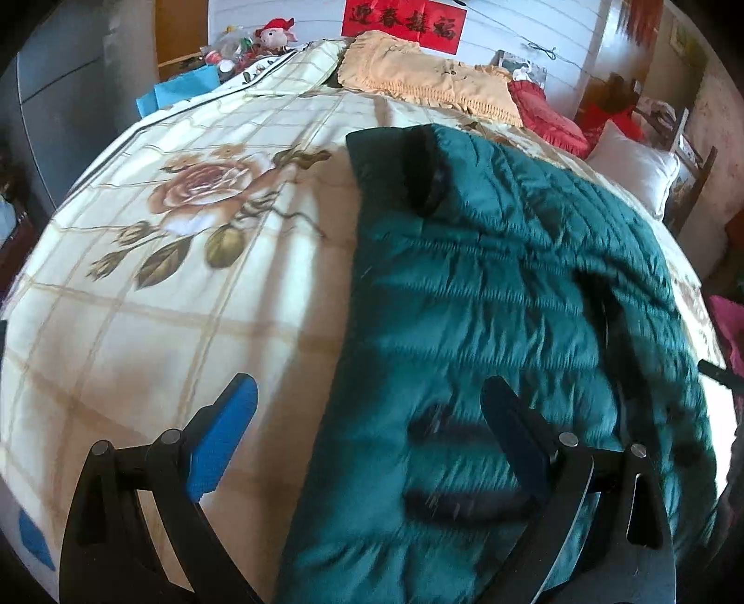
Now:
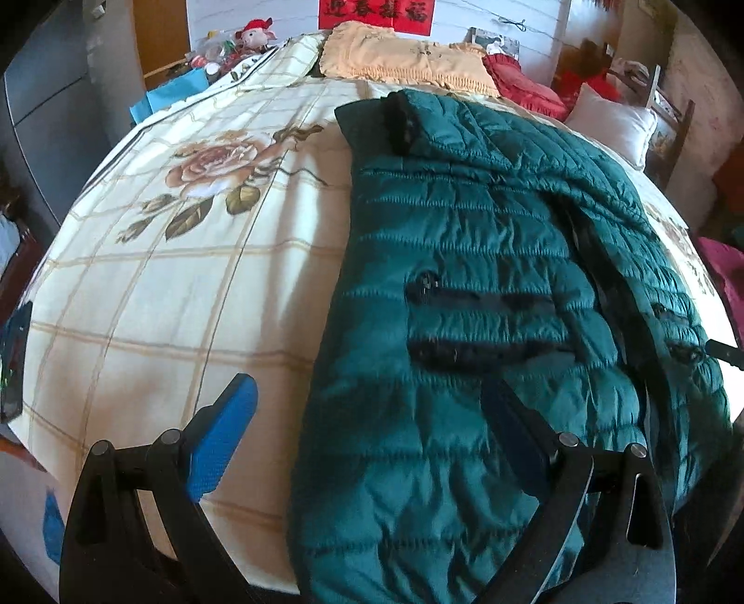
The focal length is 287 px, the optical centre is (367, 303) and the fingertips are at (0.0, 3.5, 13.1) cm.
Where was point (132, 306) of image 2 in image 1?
[97, 372]
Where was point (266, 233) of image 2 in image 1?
[247, 305]
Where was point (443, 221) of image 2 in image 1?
[465, 319]
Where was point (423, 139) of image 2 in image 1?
[454, 203]
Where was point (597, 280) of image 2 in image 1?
[621, 393]
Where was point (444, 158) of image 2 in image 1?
[473, 227]
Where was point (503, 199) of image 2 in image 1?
[534, 281]
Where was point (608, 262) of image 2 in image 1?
[633, 360]
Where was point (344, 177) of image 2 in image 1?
[348, 229]
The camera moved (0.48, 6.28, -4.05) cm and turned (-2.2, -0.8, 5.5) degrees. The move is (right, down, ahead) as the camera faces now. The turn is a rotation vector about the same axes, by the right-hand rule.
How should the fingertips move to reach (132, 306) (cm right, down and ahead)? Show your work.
Same point in image 1: (97, 372)
Lens distortion: too large to triangulate
Estimated depth ≈ 18.7 cm
Right of the camera ≈ -20.4 cm
Down from the camera ≈ 0.2 cm
From the fingertips = (right, down, depth) - fingertips = (-20.4, 0.2, 18.7) - (0.0, 3.5, 13.1) = (-20.4, -3.3, 5.6) cm
Between the fingers? no
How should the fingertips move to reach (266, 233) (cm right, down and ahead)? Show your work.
Same point in image 1: (247, 305)
Lens distortion: too large to triangulate
Estimated depth ≈ 23.4 cm
Right of the camera ≈ -8.8 cm
Down from the camera ≈ -6.1 cm
From the fingertips = (right, down, depth) - fingertips = (-8.8, -6.1, 23.4) - (0.0, 3.5, 13.1) = (-8.8, -9.6, 10.3) cm
Between the fingers? no
